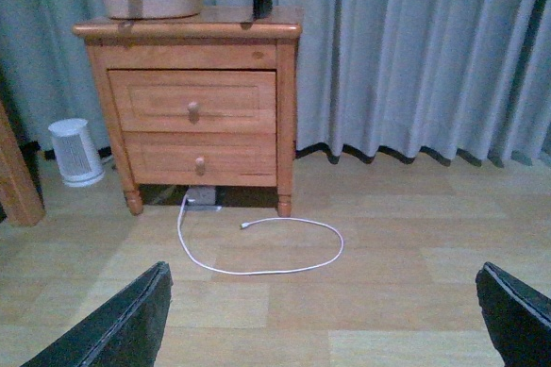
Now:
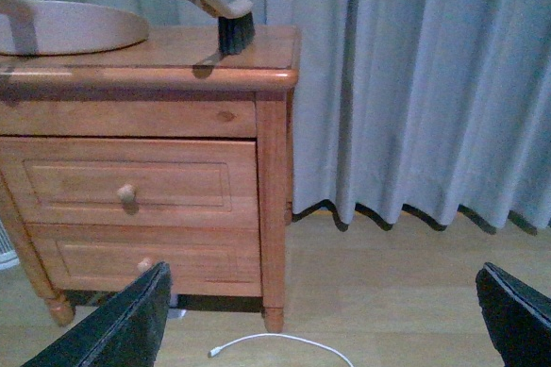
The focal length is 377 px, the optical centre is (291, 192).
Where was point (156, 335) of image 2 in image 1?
on the gripper
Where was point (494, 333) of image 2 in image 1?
on the gripper
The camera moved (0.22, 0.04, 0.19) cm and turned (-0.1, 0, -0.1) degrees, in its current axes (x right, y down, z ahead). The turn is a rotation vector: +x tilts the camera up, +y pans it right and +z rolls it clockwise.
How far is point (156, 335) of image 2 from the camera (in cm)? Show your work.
Match in image 1: it moves with the camera, so can't triangulate
Depth ≈ 9.3 cm
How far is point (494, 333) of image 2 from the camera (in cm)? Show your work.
Match in image 1: it moves with the camera, so can't triangulate
Depth ≈ 9.2 cm
